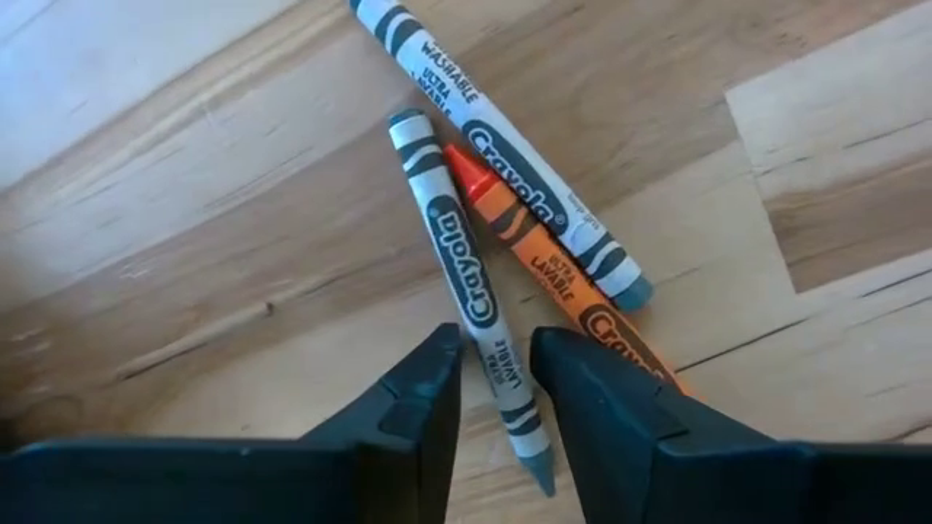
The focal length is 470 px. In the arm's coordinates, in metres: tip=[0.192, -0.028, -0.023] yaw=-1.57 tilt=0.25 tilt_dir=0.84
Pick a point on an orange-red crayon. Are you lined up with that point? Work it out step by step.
Orange-red crayon: pixel (519, 230)
Going straight down, the gripper lands at: (512, 348)
Gap right in the picture ≈ 0.003 m
Gap up in the picture ≈ 0.029 m
Picture right, in the arm's axes = (cos(yaw), sin(yaw)) = (cos(-1.57), sin(-1.57)) = (0.001, -1.000)
Picture up, in the arm's axes = (-sin(yaw), cos(yaw)) = (1.000, 0.001)
Move = gap right * picture right + gap up * picture up = 0.003 * (0.001, -1.000) + 0.029 * (1.000, 0.001) = (0.029, -0.003) m
Goal = tip + move = (0.192, -0.028) + (0.029, -0.003) = (0.221, -0.031) m
Length of the move = sqrt(0.029^2 + (-0.003)^2) = 0.029 m
Lined up (within 0.02 m)? 0.029 >= 0.02, so no
